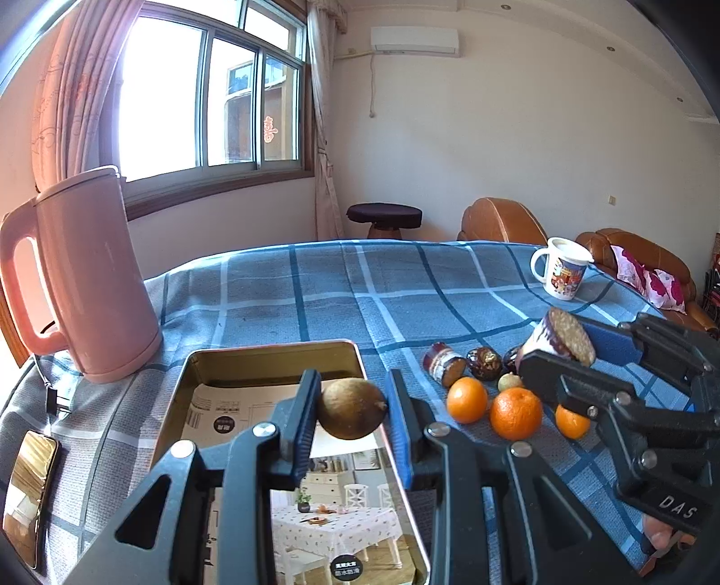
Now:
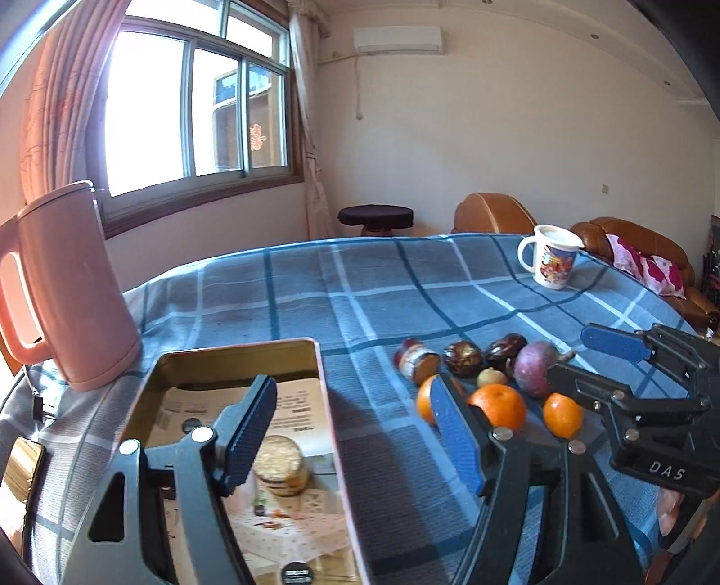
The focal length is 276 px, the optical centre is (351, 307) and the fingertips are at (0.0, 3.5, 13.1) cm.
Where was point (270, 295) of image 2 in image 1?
[297, 293]
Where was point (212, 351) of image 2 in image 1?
[248, 349]
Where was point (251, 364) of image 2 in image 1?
[286, 363]
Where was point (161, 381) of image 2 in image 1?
[192, 378]
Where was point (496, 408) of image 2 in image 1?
[518, 410]
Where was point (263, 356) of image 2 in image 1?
[300, 355]
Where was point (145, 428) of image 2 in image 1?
[177, 426]
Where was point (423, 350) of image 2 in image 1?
[451, 354]
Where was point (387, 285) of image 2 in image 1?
[410, 288]
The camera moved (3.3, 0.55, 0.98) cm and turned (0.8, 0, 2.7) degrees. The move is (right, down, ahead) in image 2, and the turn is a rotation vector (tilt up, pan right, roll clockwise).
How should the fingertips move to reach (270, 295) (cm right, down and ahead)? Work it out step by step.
Match in image 1: (297, 293)
Lens distortion: small
Without the rotation = (297, 293) rotated by (-0.8, 0, -2.7) degrees = (297, 299)
Parallax in x = 297 - 270 = 27 px
Pixels from centre = 297 - 351 = -54 px
Depth = (focal length * move right - pixels from centre * move ahead) / parallax = (276 * 3.3 - (-54) * 0.98) / 27 = (910.8 - (-52.92)) / 27 = 963.72 / 27 = 35.7 cm
Right of the camera ≈ -10.9 cm
Down from the camera ≈ -1.6 cm
From the fingertips = (right, down, depth) - fingertips = (-10.9, -1.6, 35.7) - (0.0, 3.5, 13.1) = (-10.9, -5.1, 22.6) cm
Between the fingers? no
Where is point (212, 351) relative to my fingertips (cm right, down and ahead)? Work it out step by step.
Match in image 1: (248, 349)
Lens distortion: too large to triangulate
Depth by eye ≈ 21.3 cm
Right of the camera ≈ -12.0 cm
Down from the camera ≈ 3.7 cm
From the fingertips = (right, down, depth) - fingertips = (-12.0, 3.7, 21.3) - (0.0, 3.5, 13.1) = (-12.0, 0.2, 8.2) cm
Between the fingers? no
